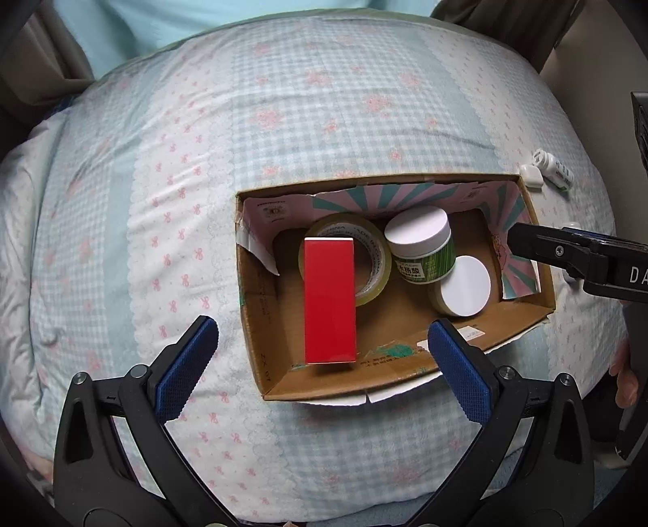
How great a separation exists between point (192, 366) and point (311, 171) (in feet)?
0.893

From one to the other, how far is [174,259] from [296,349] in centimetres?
18.9

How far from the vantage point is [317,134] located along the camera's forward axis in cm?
32.2

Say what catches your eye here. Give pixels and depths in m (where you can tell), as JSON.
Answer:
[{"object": "white lid", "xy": [421, 247], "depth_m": 0.219}, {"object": "tape roll", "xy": [374, 264]}, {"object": "white pill bottle", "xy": [555, 168]}, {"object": "white-lidded tin", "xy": [464, 290], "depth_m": 0.242}, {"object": "open cardboard box", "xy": [405, 374], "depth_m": 0.172}, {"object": "red box", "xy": [330, 300], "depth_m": 0.196}]

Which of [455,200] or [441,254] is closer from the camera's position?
[441,254]

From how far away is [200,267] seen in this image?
278 mm

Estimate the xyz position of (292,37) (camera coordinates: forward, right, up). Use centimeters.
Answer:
(37.5, -6.5, 43.4)

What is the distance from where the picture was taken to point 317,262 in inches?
7.99

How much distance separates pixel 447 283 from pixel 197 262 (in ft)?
0.960

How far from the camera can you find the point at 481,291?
0.790 ft

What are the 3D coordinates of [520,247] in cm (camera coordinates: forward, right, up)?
(10.6, 10.8, 0.1)

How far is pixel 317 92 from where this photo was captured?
34.1 centimetres

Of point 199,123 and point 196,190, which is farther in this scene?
point 199,123

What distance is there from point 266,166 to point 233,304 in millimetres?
179

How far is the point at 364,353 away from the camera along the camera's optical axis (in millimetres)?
242

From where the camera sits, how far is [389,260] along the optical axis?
0.247 meters

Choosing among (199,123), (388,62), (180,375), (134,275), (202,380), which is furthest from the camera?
(388,62)

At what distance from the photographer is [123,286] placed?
0.267 metres
